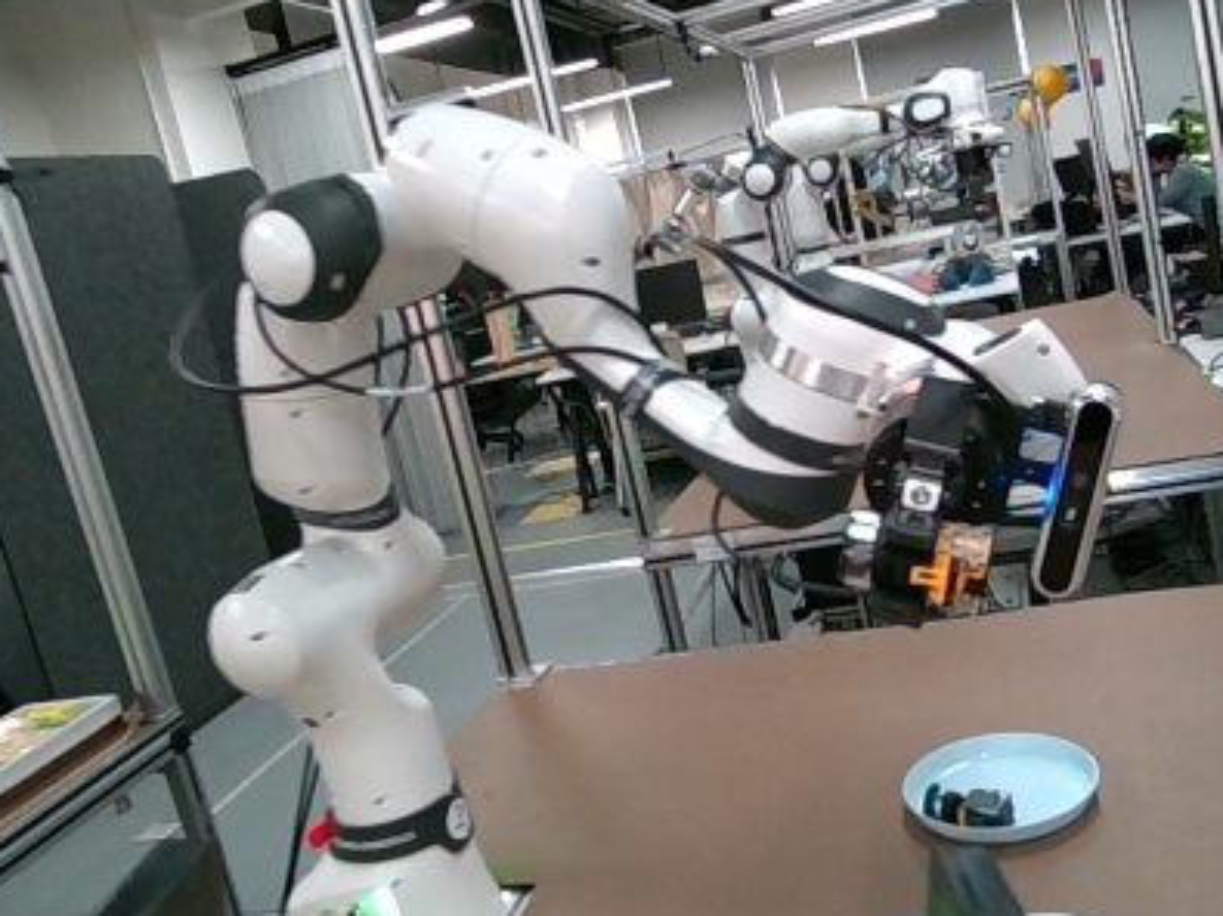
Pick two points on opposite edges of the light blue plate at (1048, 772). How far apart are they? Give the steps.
Real size ≈ 18.0 cm
Edge pixels: (902, 789), (1094, 789)
Apparent size = 1094 - 902 = 192 px
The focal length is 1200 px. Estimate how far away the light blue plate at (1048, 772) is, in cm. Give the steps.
Distance = focal length · real size / apparent size = 1200 · 18.0 / 192 = 112.5 cm
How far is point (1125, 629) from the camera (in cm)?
148.0
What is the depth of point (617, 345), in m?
0.82
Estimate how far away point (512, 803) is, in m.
1.39
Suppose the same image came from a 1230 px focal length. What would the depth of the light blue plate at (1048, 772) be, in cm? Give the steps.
Distance = focal length · real size / apparent size = 1230 · 18.0 / 192 = 115.3 cm
